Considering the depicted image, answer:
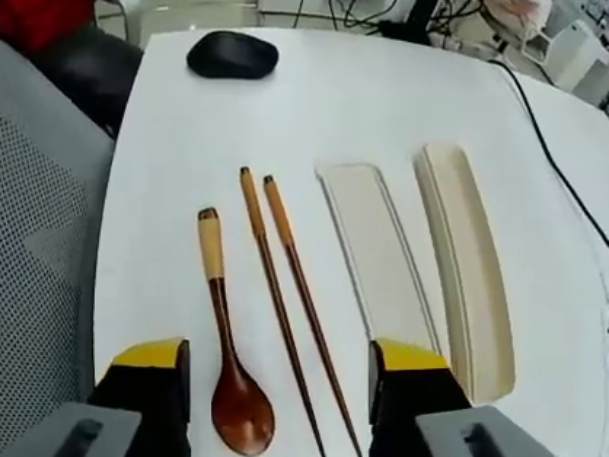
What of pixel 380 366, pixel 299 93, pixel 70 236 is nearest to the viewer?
pixel 380 366

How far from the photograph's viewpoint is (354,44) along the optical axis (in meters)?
0.35

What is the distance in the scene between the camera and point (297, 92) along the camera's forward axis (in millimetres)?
293

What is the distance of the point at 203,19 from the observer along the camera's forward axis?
5.046 feet

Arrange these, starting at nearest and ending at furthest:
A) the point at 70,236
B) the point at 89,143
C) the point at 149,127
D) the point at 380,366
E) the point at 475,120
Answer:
the point at 380,366, the point at 70,236, the point at 89,143, the point at 149,127, the point at 475,120

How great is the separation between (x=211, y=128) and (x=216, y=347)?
18.5cm

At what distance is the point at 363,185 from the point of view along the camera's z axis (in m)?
0.26

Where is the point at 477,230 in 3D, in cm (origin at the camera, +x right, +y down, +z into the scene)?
(15.0, 0.4, 23.9)

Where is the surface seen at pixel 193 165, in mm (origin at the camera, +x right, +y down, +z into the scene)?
(-92, -52, 241)

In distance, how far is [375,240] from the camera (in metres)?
0.24

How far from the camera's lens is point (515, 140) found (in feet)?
1.11

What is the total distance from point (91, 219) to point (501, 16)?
87.58 inches

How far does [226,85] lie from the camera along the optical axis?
28.4 centimetres

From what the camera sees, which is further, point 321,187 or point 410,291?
point 321,187

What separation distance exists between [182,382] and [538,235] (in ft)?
1.20

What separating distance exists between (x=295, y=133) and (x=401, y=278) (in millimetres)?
156

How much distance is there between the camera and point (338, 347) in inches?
8.04

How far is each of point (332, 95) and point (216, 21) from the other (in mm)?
1780

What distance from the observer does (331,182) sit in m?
0.26

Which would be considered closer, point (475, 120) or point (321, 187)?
point (321, 187)

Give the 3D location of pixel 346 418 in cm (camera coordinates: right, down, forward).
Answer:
(3.2, 13.2, 18.4)

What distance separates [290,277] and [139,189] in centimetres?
14.0
